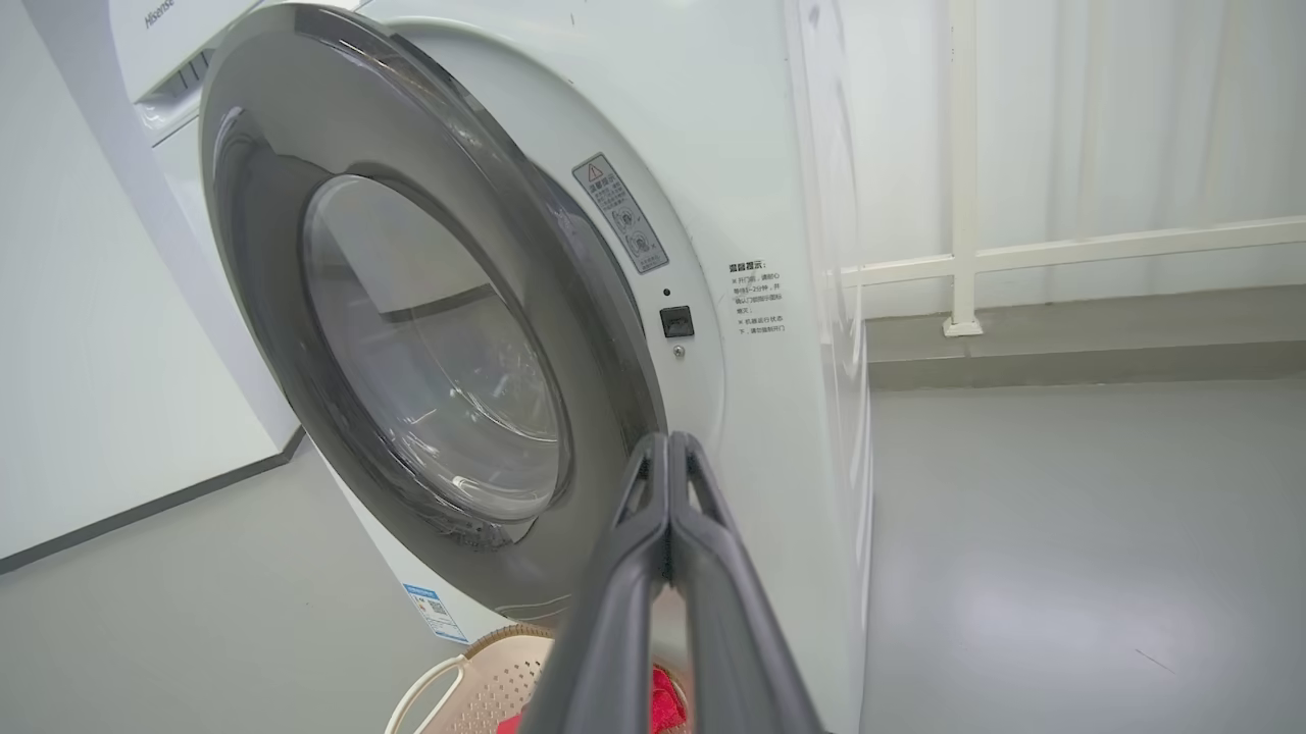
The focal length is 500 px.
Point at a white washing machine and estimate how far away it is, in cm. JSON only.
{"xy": [564, 120], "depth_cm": 31.8}
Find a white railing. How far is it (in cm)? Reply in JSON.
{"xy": [972, 258], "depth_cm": 96.0}
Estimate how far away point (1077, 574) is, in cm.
57.2
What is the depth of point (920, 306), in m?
1.095
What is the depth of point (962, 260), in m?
0.968
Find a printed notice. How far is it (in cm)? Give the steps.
Location: (755, 281)
Edges: (754, 260), (762, 335)
Span in the image = sqrt((762 - 754)^2 + (335 - 260)^2) = 75 px
True span ≈ 4.7 cm
Depth = focal length * true span / span in the image = 500 * 4.7 / 75 = 31.3 cm
